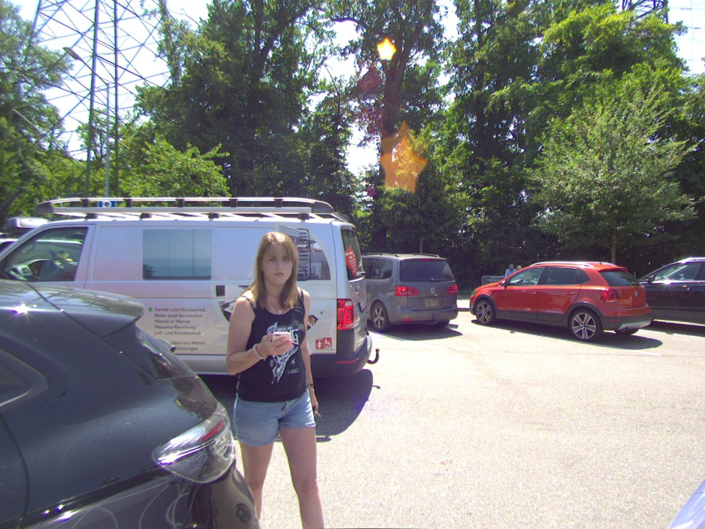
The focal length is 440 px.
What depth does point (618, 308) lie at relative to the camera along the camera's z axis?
775 cm

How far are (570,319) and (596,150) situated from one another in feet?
36.6

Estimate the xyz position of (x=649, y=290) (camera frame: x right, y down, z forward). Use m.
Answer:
(5.86, 0.49, 8.36)

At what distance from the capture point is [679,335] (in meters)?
8.47

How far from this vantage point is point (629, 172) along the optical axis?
1540 centimetres

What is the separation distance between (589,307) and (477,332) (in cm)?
214

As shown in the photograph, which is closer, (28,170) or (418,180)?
(418,180)

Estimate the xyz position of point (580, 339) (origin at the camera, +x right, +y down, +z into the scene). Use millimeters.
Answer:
(4342, 1368, 8116)

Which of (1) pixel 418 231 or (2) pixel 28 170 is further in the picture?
(2) pixel 28 170

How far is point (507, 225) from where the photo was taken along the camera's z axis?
77.4 ft

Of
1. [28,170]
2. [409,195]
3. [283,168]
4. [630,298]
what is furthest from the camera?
[28,170]

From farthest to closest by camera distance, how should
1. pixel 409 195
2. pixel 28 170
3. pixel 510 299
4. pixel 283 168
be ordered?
pixel 28 170 → pixel 283 168 → pixel 409 195 → pixel 510 299

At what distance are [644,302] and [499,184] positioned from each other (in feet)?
57.4

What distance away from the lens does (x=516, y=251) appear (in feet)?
79.3

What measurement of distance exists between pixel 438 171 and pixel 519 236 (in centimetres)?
827

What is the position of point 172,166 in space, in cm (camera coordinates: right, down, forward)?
(-750, -397, 1867)

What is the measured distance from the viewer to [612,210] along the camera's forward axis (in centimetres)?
1779

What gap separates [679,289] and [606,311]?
2826mm

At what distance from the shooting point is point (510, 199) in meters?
25.1

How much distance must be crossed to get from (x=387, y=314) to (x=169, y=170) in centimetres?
1372

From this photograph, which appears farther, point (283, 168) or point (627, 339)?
point (283, 168)

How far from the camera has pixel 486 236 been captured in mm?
26047

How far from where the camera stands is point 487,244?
24.2 m
